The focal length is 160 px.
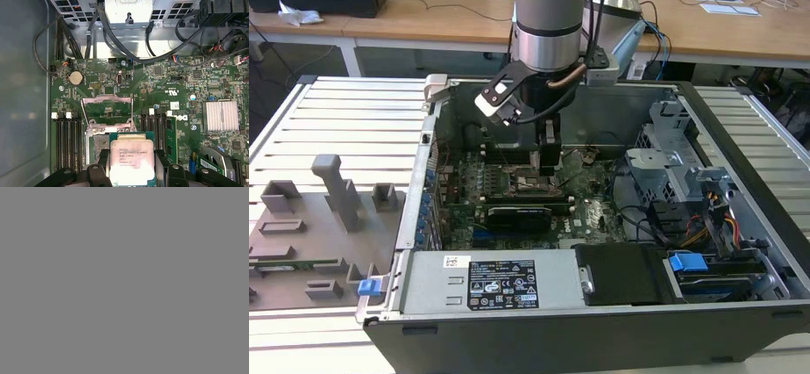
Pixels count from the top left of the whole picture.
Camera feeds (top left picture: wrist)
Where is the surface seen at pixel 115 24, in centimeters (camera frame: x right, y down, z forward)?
(-0.8, -7.2, 15.8)

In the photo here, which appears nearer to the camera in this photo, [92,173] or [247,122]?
[92,173]

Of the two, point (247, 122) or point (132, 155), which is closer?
point (132, 155)

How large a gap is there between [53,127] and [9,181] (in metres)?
0.085

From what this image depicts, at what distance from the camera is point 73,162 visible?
0.223 meters

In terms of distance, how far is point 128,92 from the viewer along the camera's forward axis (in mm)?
231

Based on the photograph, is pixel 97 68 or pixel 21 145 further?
pixel 97 68

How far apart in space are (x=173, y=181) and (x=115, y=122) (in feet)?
0.474

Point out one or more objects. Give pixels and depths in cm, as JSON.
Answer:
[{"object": "cpu cover", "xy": [107, 111], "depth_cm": 22.9}]

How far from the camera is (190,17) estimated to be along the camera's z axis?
0.787ft

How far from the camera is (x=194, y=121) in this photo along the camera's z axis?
22.6 centimetres

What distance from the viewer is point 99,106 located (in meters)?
0.230

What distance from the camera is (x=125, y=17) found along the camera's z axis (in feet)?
0.506

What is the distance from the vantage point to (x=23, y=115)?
0.173 m

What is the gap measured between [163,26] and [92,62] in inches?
5.18

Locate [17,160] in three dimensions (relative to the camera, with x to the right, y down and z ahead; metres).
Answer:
(-0.112, 0.069, 0.162)

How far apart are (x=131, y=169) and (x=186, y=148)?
4.48 inches

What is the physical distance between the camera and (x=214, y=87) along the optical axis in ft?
0.752
